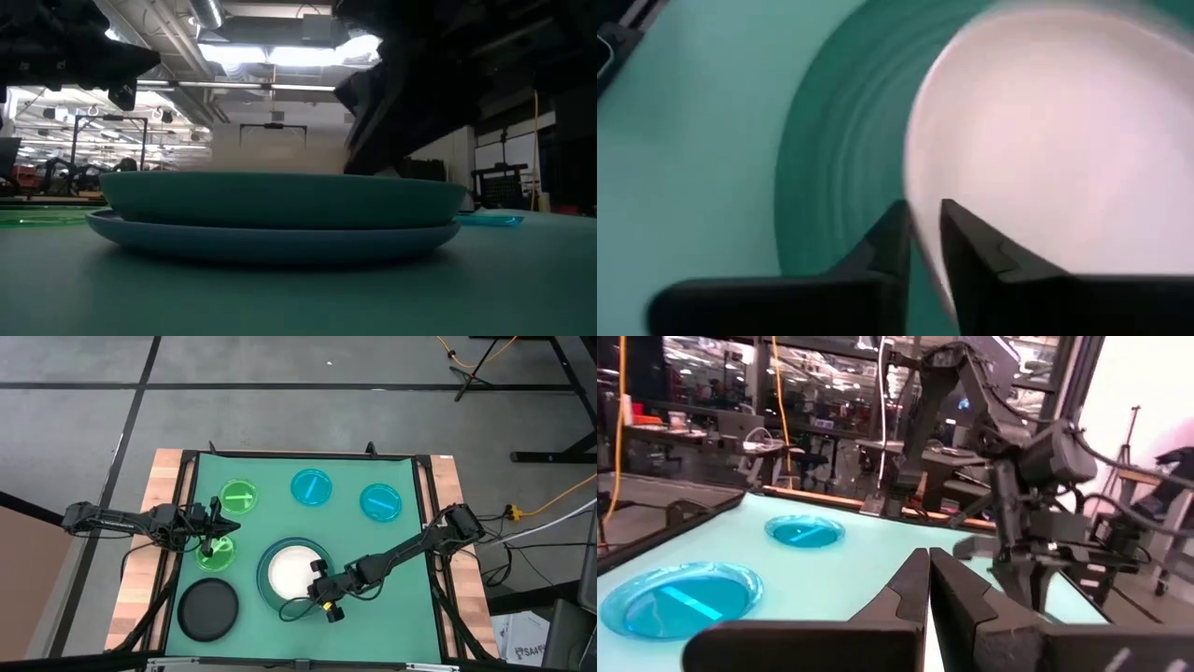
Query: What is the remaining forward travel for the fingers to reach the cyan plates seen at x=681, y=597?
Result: 8.3 inches
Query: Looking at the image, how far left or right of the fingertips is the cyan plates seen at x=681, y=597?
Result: 10.9 inches left
